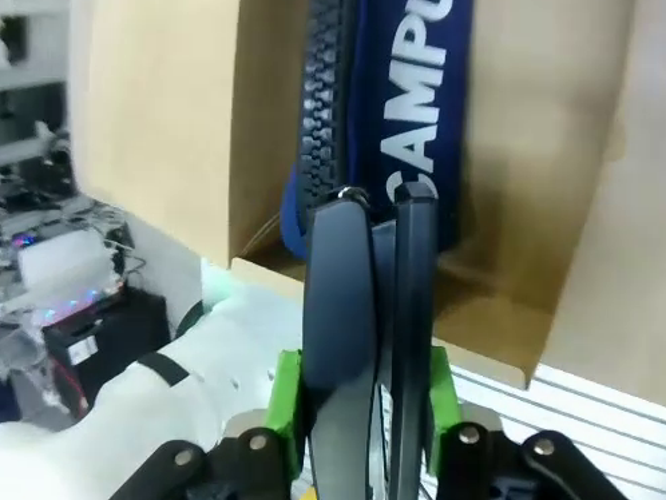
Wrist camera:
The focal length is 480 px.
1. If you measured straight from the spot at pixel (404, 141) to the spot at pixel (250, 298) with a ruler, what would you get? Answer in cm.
35.6
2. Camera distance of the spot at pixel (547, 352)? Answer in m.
0.284
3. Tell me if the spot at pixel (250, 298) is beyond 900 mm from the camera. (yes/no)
No.
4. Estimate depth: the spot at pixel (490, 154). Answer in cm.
26.6
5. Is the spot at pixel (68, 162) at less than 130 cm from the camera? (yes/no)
No.
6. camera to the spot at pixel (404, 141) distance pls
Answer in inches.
9.2
